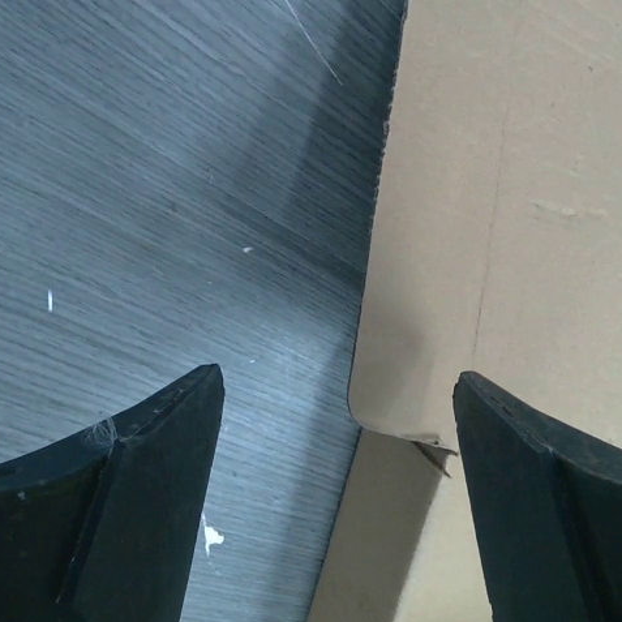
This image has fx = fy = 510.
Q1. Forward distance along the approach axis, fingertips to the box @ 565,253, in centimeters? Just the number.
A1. 6.0

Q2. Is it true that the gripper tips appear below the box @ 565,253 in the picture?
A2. yes

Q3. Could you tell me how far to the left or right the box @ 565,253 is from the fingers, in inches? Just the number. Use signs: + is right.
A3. 3.5

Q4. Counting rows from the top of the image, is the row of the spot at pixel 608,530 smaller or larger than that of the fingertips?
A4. larger

